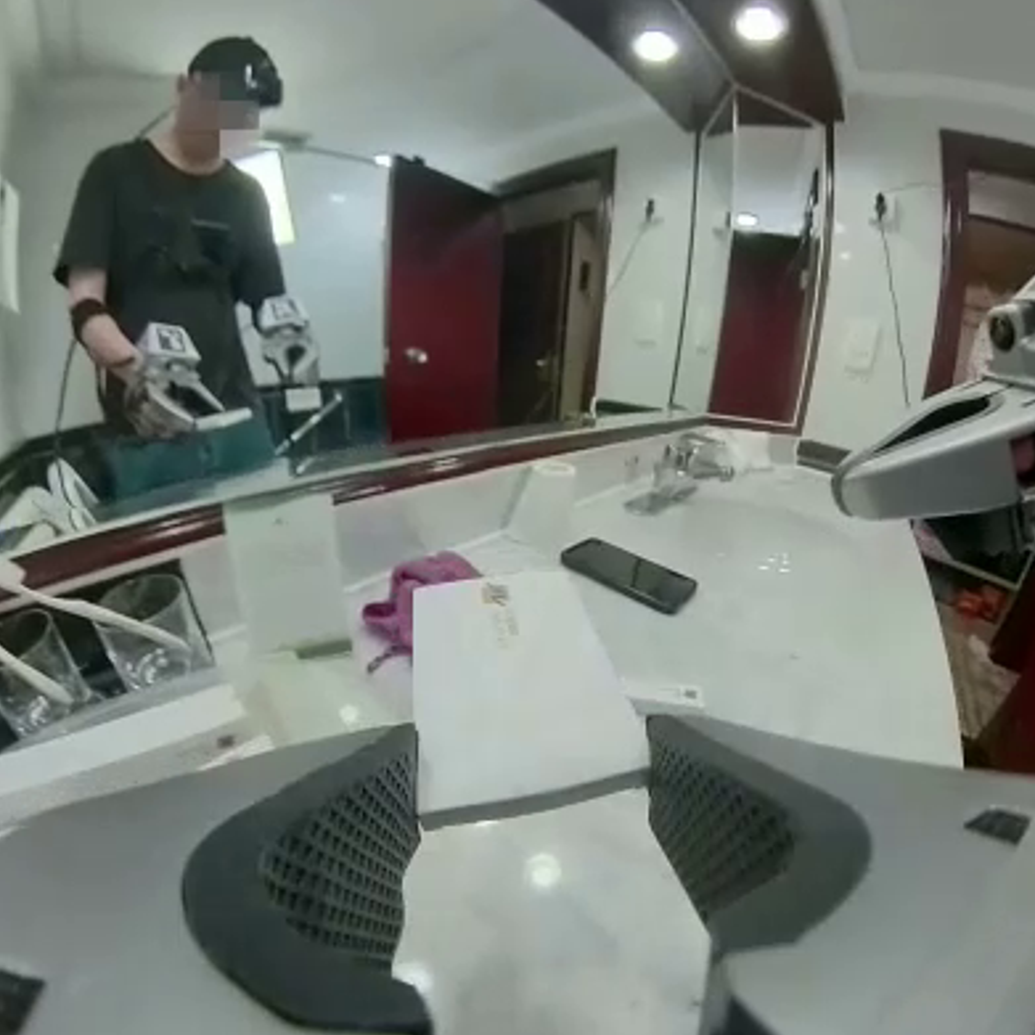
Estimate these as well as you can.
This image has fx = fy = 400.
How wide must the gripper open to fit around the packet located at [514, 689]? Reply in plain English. The packet located at [514, 689] is approximately 2.5 inches in width.
